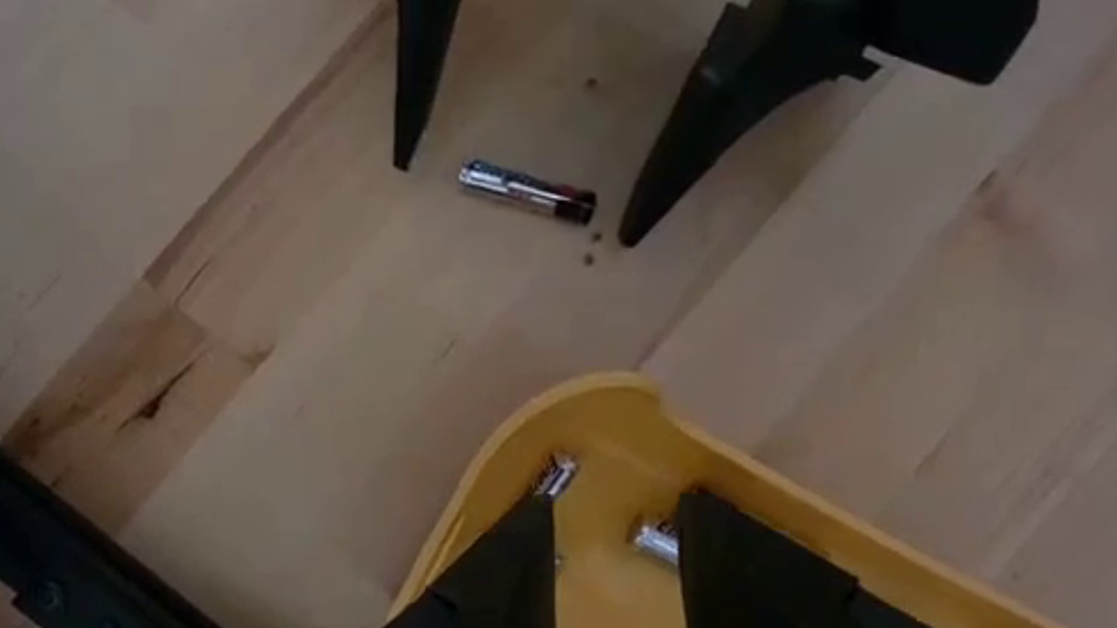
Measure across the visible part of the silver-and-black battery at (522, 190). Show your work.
Physical size ~ 4.4 cm
Edge pixels: (459, 172), (595, 211)
Size in pixels = sqrt((595 - 459)**2 + (211 - 172)**2) = 141 px
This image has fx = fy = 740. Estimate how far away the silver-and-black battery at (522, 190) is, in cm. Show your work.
Distance = focal length * physical size / size in pixels = 740 * 4.4 / 141 = 23.1 cm
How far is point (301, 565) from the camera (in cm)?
23.6
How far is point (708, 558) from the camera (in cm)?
8.8
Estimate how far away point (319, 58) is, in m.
0.229
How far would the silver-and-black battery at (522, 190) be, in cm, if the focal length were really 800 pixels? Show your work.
Distance = focal length * physical size / size in pixels = 800 * 4.4 / 141 = 25.0 cm
